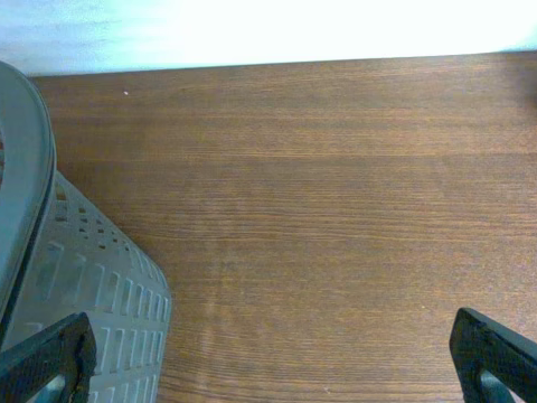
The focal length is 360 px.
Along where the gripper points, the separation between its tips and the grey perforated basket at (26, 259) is four centimetres.
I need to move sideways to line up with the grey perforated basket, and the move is ten centimetres to the left.
